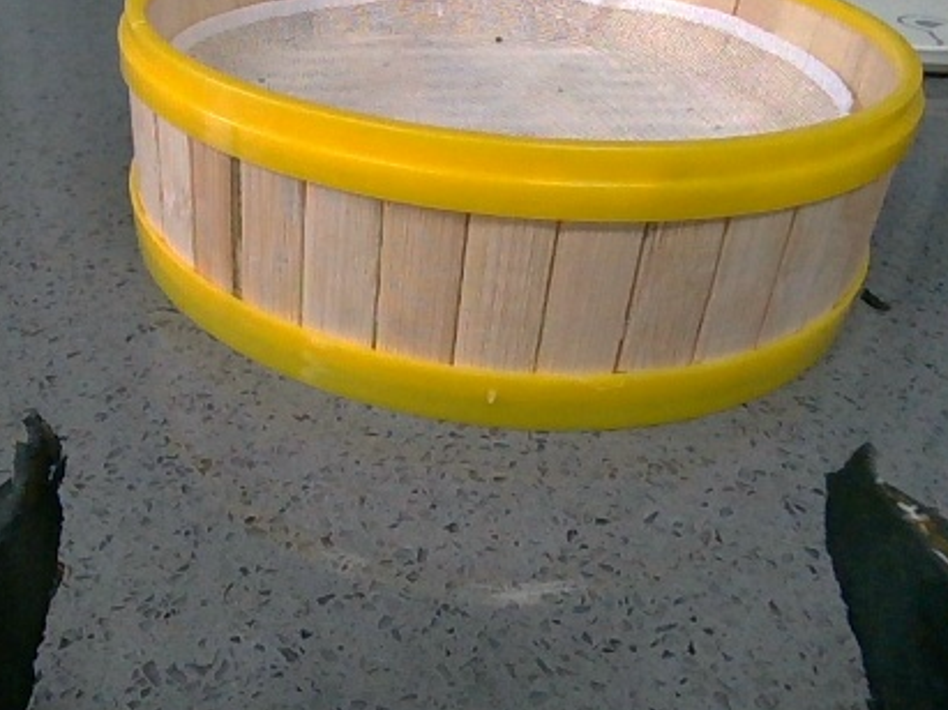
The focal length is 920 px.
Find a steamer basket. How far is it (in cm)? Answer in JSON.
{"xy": [416, 268], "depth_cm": 18.7}
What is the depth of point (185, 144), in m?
0.207
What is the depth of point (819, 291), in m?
0.211
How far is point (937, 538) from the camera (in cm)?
8.4
